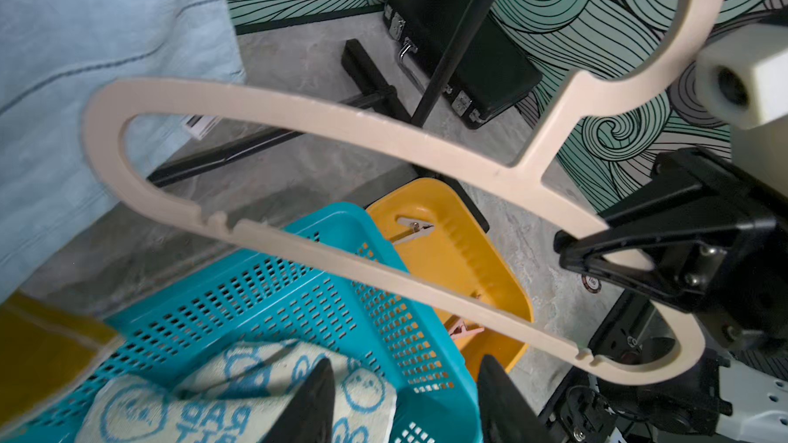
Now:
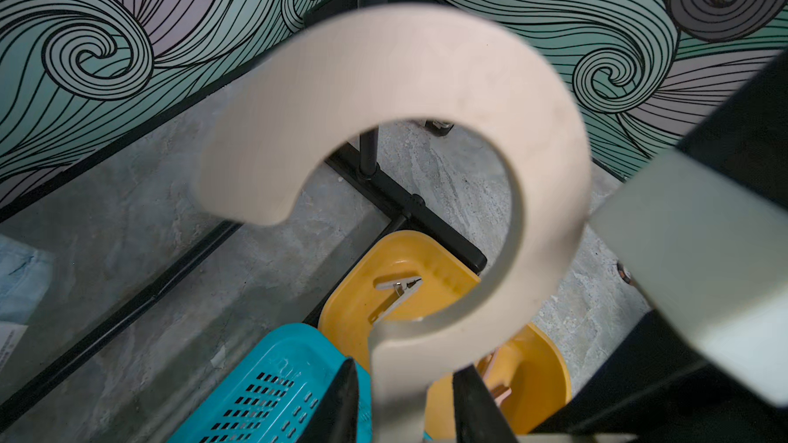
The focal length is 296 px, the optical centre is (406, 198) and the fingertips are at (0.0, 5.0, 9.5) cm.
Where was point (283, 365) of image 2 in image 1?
[335, 233]
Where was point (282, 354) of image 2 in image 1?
[337, 224]
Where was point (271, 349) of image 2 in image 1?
[331, 215]
